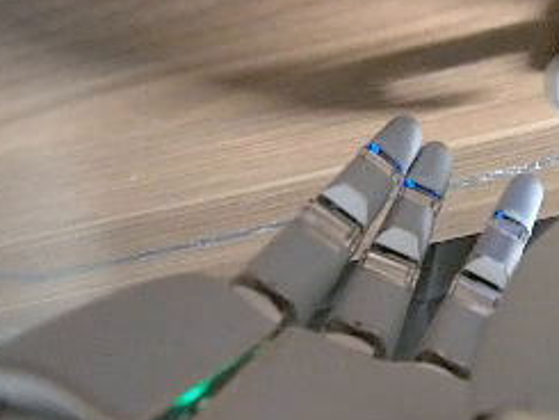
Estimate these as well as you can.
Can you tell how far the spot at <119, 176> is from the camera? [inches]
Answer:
Its depth is about 9.8 in.
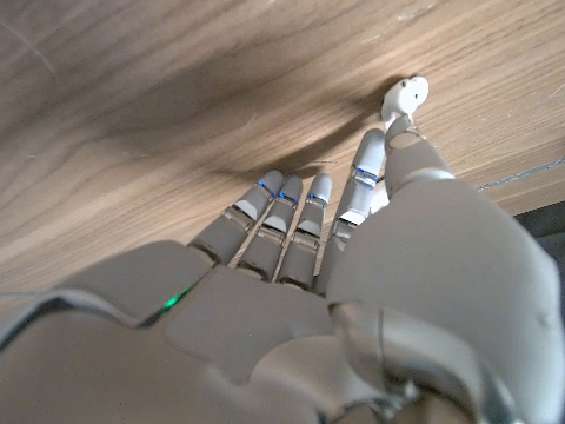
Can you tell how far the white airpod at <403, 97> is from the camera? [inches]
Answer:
Its depth is about 5.0 in.
